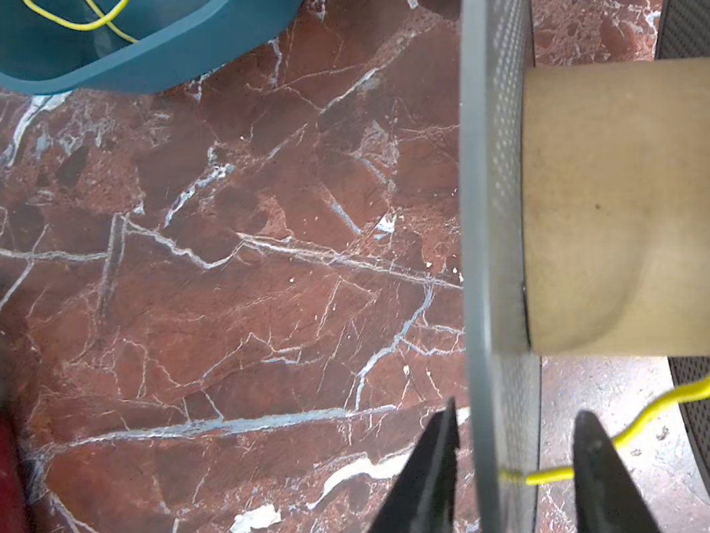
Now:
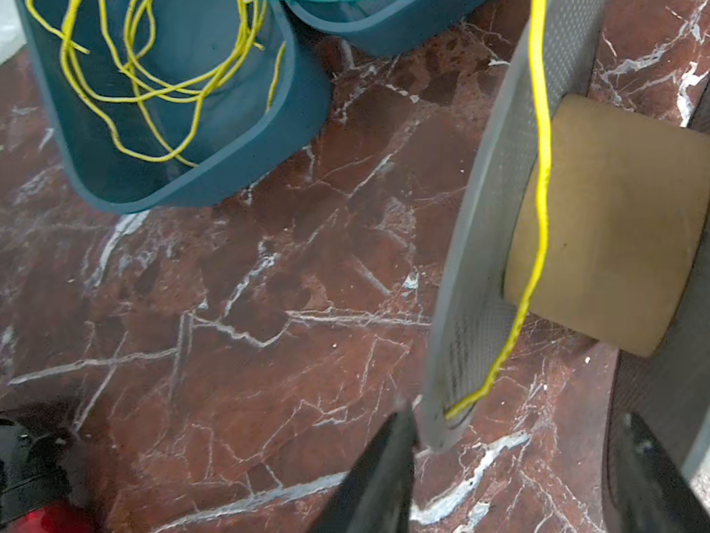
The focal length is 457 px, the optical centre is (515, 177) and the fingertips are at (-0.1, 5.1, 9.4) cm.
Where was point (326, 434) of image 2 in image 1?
[275, 372]
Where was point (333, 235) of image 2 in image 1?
[299, 154]
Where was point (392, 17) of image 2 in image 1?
out of view
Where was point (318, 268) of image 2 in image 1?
[278, 190]
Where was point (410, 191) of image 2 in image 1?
[396, 118]
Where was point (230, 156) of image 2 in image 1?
[175, 37]
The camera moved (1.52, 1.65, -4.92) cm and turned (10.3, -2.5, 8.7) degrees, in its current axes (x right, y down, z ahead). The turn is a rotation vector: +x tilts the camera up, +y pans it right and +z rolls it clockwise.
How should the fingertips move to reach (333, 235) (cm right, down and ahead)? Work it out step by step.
In image 1: (299, 154)
Lens distortion: small, but non-square pixels can throw off triangulation
Depth by eye ≈ 32.2 cm
Right of the camera ≈ -12.8 cm
Down from the camera ≈ 3.8 cm
Offset = (right, down, depth) - fingertips = (-12.8, 3.8, 32.2) - (-0.1, 5.1, 9.4) = (-12.7, -1.3, 22.8) cm
Would the fingertips close on that exact spot? no
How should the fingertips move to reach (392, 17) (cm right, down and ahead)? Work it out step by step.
In image 1: out of view, so can't triangulate
Depth by eye ≈ 27.1 cm
Right of the camera ≈ -7.3 cm
Down from the camera ≈ -8.9 cm
Offset = (right, down, depth) - fingertips = (-7.3, -8.9, 27.1) - (-0.1, 5.1, 9.4) = (-7.2, -14.0, 17.7) cm
Would the fingertips close on that exact spot? no
